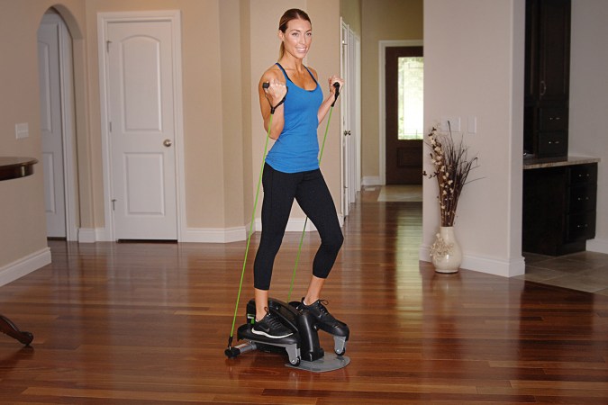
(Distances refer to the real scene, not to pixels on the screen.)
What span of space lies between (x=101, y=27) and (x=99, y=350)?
13.4ft

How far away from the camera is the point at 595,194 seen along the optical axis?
659cm

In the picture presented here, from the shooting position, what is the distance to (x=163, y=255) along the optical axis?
682 centimetres

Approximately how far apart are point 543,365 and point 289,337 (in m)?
1.22

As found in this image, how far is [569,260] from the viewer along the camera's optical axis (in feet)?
20.5

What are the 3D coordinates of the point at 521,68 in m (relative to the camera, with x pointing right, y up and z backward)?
(1.53, 0.94, -5.61)

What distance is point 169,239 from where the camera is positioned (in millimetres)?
7516

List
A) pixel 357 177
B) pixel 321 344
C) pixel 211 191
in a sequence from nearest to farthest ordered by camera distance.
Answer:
pixel 321 344
pixel 211 191
pixel 357 177

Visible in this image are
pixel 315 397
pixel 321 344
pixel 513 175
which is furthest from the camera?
pixel 513 175

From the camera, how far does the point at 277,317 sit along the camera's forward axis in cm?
390

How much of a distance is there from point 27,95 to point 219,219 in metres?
2.05

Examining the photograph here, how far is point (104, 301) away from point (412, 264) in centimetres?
238

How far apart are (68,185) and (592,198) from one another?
4698 mm

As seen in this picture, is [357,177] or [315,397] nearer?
[315,397]

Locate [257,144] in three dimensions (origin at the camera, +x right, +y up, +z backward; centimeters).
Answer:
(-46, 57, -791)

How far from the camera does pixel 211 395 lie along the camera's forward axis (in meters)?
3.50

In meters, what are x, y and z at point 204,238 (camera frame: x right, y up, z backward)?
(-0.93, -0.34, -7.42)

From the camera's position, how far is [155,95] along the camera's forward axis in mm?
7379

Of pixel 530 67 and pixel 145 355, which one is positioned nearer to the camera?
pixel 145 355

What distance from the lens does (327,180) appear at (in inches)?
313

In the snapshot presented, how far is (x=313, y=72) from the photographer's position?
391 cm

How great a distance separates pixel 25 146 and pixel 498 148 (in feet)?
11.7

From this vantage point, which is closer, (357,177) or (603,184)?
(603,184)
